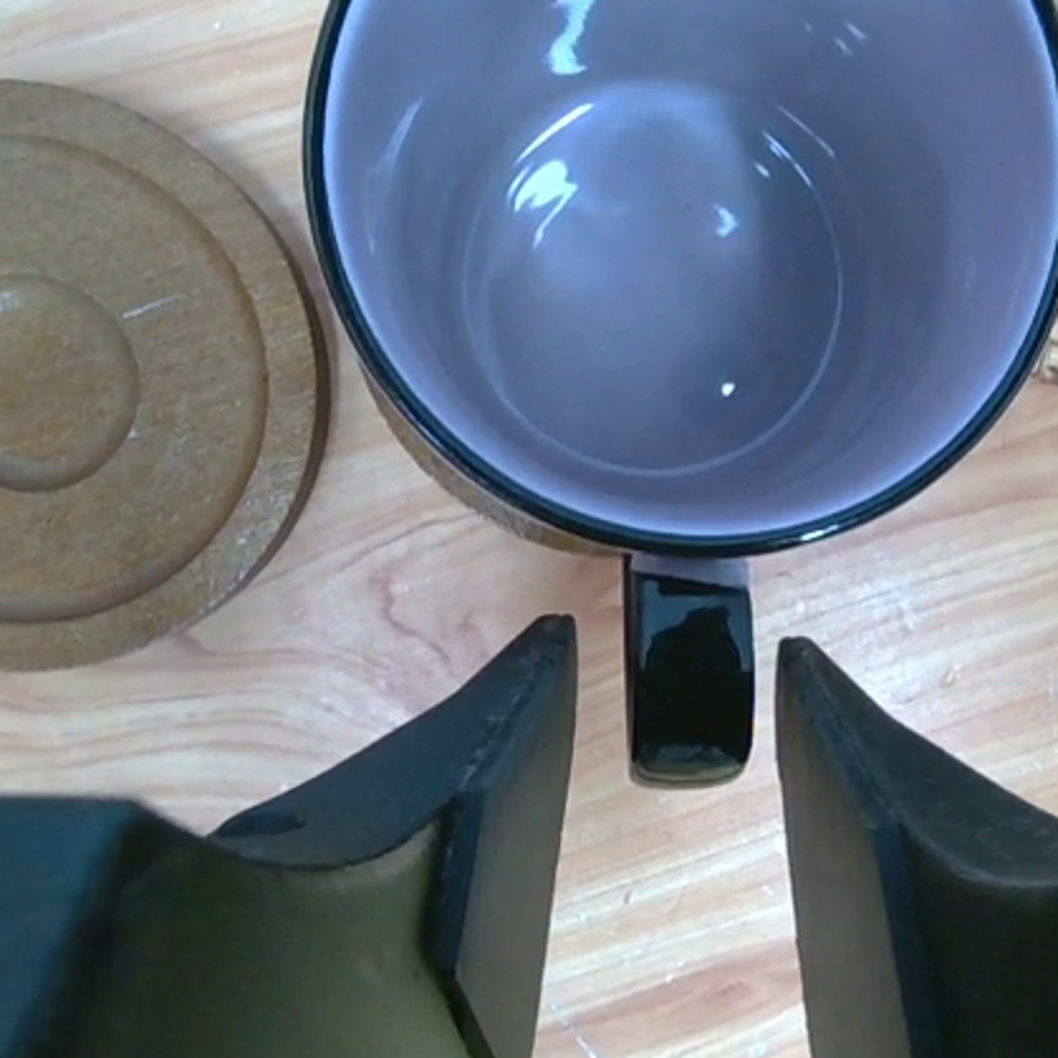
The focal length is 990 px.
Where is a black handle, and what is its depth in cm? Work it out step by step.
Location: (688, 609)
Edge pixels: (627, 671), (753, 671)
Apparent size = 753 - 627 = 126 px
True size ≈ 1.6 cm
Distance = focal length · true size / apparent size = 990 · 1.6 / 126 = 12.6 cm
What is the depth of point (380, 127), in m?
0.115
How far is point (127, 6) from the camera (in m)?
0.189
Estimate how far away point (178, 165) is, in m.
0.182
